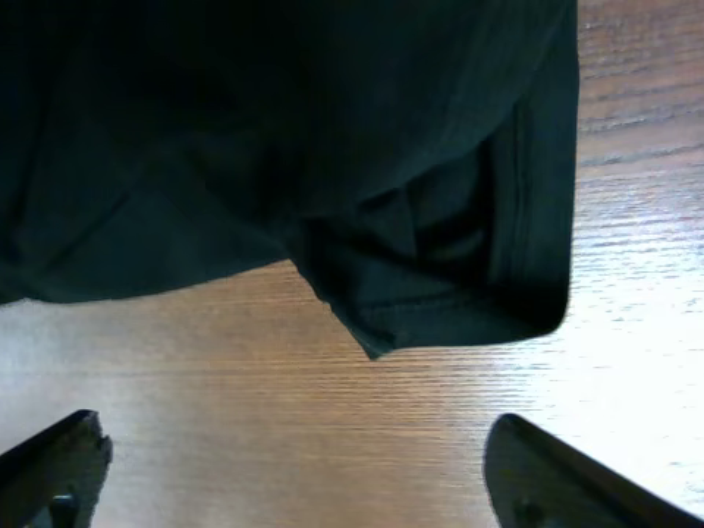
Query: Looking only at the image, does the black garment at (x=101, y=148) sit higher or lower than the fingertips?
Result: Higher.
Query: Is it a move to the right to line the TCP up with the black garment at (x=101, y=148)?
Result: No.
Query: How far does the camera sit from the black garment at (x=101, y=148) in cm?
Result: 15.6
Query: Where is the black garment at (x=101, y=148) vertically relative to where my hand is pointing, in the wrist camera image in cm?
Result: up by 4.0
